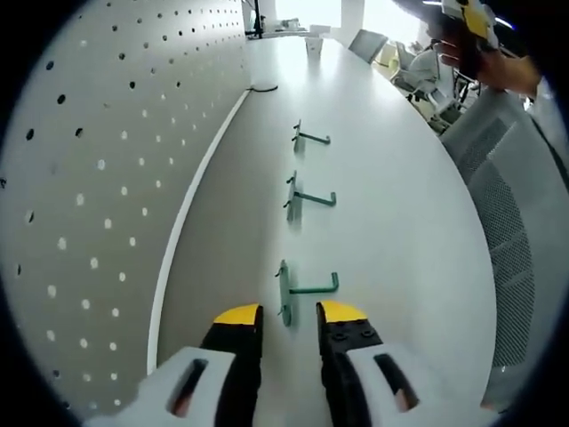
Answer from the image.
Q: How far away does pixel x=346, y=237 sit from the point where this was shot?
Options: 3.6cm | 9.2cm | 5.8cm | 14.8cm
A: 14.8cm
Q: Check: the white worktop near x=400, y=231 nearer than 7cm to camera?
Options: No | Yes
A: No
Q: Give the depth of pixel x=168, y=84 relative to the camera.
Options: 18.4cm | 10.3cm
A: 10.3cm
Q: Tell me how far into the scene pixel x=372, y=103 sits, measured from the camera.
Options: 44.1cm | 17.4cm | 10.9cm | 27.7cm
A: 27.7cm
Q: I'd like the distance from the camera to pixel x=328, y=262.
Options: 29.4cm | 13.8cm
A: 13.8cm
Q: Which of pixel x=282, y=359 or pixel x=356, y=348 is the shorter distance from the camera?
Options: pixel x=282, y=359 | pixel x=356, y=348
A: pixel x=356, y=348
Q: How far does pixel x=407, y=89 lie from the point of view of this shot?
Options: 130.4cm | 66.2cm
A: 130.4cm
